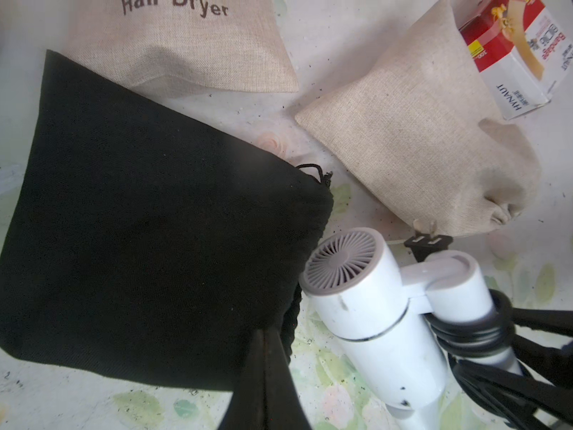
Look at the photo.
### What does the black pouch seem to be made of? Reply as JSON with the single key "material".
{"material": "fabric"}

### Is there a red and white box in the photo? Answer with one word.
Yes

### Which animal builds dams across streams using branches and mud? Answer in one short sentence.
Beavers build dams across streams.

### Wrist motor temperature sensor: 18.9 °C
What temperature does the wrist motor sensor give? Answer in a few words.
It reads 18.9 °C.

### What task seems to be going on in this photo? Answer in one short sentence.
The robot seems to be getting ready to put a hair dryer into a pouch.

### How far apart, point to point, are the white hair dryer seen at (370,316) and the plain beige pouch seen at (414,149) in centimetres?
14.3

